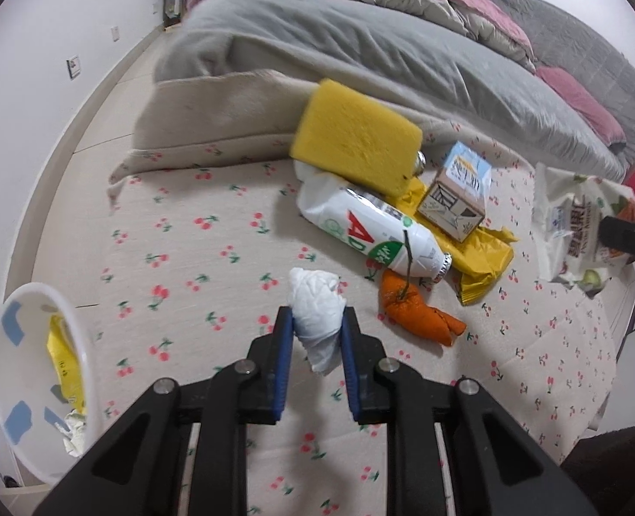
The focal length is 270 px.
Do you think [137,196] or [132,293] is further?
[137,196]

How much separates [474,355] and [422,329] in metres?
0.059

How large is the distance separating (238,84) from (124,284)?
0.538 feet

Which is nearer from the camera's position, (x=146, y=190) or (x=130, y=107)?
(x=146, y=190)

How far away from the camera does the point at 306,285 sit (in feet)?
0.384

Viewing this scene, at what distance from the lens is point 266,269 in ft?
0.580

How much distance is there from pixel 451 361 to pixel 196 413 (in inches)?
6.63

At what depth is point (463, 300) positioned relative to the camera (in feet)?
0.605

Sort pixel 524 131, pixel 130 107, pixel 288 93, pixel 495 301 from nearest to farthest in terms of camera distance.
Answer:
1. pixel 288 93
2. pixel 495 301
3. pixel 524 131
4. pixel 130 107

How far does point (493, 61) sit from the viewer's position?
399 millimetres

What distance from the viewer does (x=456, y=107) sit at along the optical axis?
243 mm

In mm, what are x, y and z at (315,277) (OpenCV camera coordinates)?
(-1, 9, 121)

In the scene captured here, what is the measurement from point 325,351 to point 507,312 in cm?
18.3

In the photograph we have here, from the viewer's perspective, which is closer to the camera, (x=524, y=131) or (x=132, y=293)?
(x=132, y=293)

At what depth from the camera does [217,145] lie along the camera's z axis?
185 mm

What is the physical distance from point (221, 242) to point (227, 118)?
0.092 meters

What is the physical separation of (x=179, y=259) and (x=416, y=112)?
0.242 meters

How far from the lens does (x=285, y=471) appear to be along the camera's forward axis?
0.386ft

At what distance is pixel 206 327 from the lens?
0.497 ft

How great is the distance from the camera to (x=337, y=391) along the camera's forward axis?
0.483 ft

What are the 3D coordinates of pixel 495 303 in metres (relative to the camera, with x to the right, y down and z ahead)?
(0.156, 0.041, 0.193)

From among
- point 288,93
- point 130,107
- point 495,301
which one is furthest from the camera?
point 130,107

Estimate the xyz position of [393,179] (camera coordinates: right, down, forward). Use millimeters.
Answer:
(54, -55, 177)
